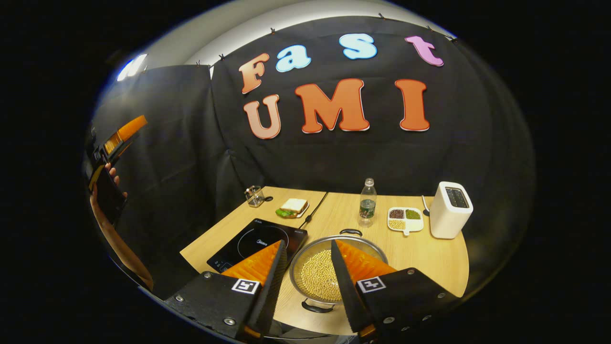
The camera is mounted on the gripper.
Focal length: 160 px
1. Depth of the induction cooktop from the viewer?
19 inches.
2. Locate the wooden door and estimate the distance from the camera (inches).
No wooden door visible.
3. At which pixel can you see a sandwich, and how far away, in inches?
(293, 207), 28 inches
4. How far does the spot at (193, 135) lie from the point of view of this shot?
32 inches.
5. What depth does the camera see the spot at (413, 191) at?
28 inches.
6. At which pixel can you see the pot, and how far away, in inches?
(317, 279), 13 inches
